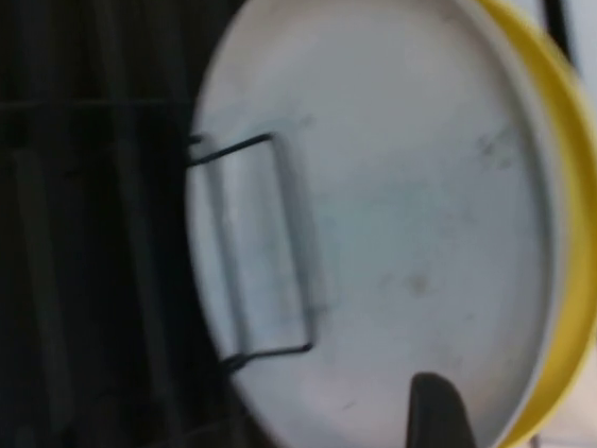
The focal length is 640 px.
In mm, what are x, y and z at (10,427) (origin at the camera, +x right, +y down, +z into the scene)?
(-122, 86, 270)

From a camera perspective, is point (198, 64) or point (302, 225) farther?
point (198, 64)

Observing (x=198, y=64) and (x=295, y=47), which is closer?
(x=295, y=47)

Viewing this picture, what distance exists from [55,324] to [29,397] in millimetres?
33

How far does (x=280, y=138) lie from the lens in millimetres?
277

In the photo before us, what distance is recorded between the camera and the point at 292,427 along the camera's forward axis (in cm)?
26.7

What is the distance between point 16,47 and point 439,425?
0.277 meters

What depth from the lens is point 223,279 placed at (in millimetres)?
298

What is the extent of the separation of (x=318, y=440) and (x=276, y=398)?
0.088 ft

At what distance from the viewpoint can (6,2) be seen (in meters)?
0.298

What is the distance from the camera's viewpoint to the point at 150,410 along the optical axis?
0.304 metres

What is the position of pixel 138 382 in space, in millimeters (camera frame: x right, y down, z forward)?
(-76, 76, 303)

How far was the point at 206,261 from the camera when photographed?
301mm

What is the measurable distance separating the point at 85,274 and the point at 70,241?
1.7 centimetres

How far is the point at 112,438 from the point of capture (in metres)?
0.292

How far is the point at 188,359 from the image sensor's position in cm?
31.9
